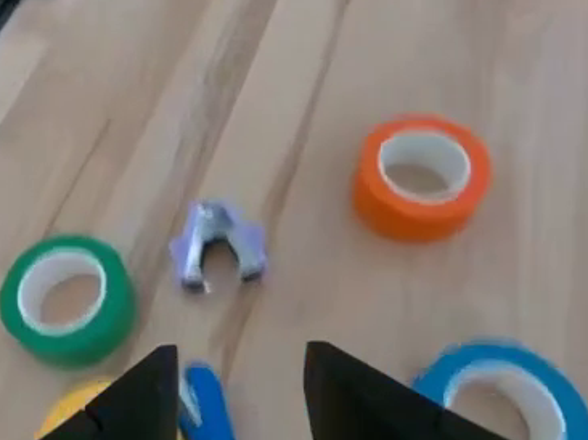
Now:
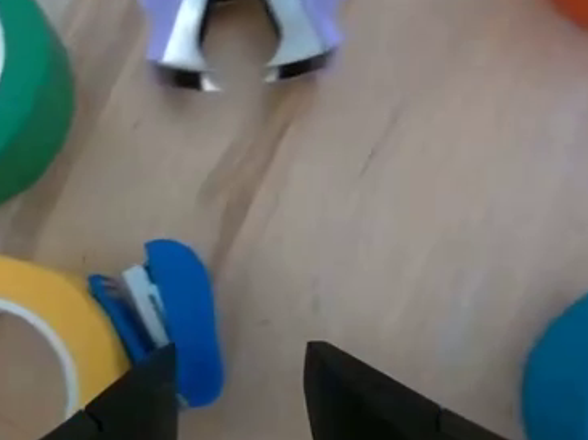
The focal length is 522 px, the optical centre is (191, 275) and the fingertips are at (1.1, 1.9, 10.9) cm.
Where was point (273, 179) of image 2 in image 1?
[248, 333]
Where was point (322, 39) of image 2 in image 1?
[259, 262]
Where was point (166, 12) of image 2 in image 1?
[183, 254]
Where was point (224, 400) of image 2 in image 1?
out of view
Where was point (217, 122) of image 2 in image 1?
[214, 307]
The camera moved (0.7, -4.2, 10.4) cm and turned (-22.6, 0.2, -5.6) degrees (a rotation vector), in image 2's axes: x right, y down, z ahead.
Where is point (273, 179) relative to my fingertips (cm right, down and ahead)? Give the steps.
Match in image 1: (248, 333)
Lens distortion: small
With the camera's turn undone = (248, 333) rotated by (22.6, -0.2, 5.6) degrees = (252, 129)
Parallax in y = 129 − 179 = -50 px
Pixels from centre = 129 − 275 = -146 px
Depth = (focal length × move down − pixels from centre × move ahead) ÷ parallax = (522 × (-4.2) − (-146) × 10.4) ÷ (-50) = (-2192.4 − (-1518.4)) ÷ (-50) = -674 ÷ (-50) = 13.5 cm
Right of the camera = (x − centre x) × depth ÷ focal length = (273 − 191) × 13.5 ÷ 522 = 2.1 cm
Down from the camera = (y − centre y) × depth ÷ focal length = (179 − 275) × 13.5 ÷ 522 = -2.5 cm
Offset = (right, down, depth) − fingertips = (2.1, -2.5, 13.5) − (1.1, 1.9, 10.9) = (1.0, -4.4, 2.6) cm
If I closed now, would that point be between the fingertips? no
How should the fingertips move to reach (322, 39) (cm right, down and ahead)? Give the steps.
Match in image 1: (259, 262)
Lens distortion: small
With the camera's turn undone = (259, 262) rotated by (22.6, -0.2, 5.6) degrees = (275, 50)
Parallax in x = 275 − 322 = -47 px
Pixels from centre = 275 − 191 = 84 px
Depth = (focal length × move right − pixels from centre × move ahead) ÷ parallax = (522 × 0.7 − 84 × 10.4) ÷ (-47) = (365.4 − 873.6) ÷ (-47) = -508.2 ÷ (-47) = 10.8 cm
Right of the camera = (x − centre x) × depth ÷ focal length = (322 − 191) × 10.8 ÷ 522 = 2.7 cm
Down from the camera = (y − centre y) × depth ÷ focal length = (39 − 275) × 10.8 ÷ 522 = -4.9 cm
Offset = (right, down, depth) − fingertips = (2.7, -4.9, 10.8) − (1.1, 1.9, 10.9) = (1.6, -6.8, -0.1) cm
If I closed now, would that point be between the fingertips? no
